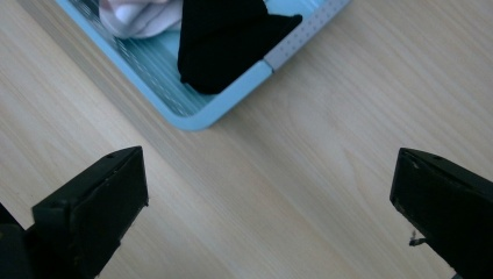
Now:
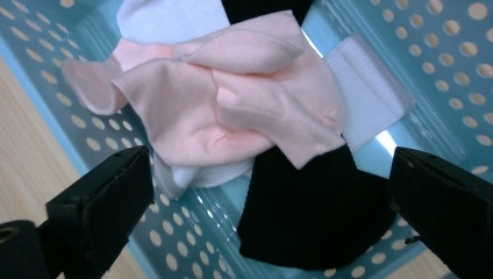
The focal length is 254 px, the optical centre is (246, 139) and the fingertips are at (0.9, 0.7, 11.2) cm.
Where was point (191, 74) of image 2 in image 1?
out of view
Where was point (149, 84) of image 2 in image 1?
out of view
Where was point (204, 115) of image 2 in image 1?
out of view
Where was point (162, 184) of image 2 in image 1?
[105, 21]
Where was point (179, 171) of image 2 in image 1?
[121, 8]
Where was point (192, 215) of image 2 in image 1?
[140, 64]
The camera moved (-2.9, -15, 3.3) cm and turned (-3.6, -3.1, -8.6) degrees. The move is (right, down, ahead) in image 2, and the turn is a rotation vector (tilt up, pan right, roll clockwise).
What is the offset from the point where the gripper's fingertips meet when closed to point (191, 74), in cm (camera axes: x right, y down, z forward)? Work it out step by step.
In image 1: out of view, so can't triangulate
Depth by eye ≈ 13.7 cm
Right of the camera = (x - centre x) · depth / focal length = (191 - 246) · 13.7 / 254 = -3.0 cm
Down from the camera = (y - centre y) · depth / focal length = (74 - 139) · 13.7 / 254 = -3.5 cm
From the fingertips = (right, down, depth) - fingertips = (-3.0, -3.5, 13.7) - (0.9, 0.7, 11.2) = (-3.9, -4.2, 2.5) cm
If I closed now, would that point be between the fingertips? no
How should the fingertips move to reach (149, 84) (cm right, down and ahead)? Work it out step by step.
In image 1: out of view, so can't triangulate
Depth by eye ≈ 12.7 cm
Right of the camera = (x - centre x) · depth / focal length = (149 - 246) · 12.7 / 254 = -4.8 cm
Down from the camera = (y - centre y) · depth / focal length = (84 - 139) · 12.7 / 254 = -2.8 cm
From the fingertips = (right, down, depth) - fingertips = (-4.8, -2.8, 12.7) - (0.9, 0.7, 11.2) = (-5.7, -3.5, 1.5) cm
If I closed now, would that point be between the fingertips? no
